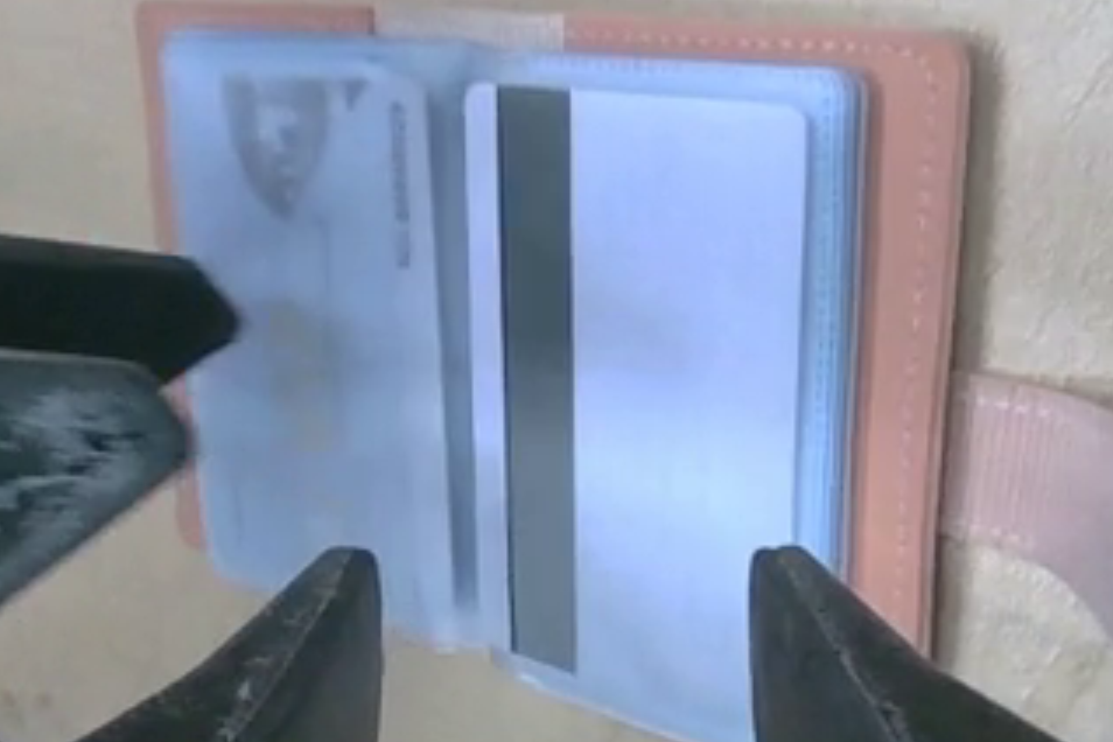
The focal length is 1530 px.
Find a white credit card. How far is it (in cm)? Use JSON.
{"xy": [638, 187], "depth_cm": 19.6}
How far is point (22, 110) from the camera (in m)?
0.310
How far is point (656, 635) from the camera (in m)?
0.215
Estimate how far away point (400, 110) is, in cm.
22.1
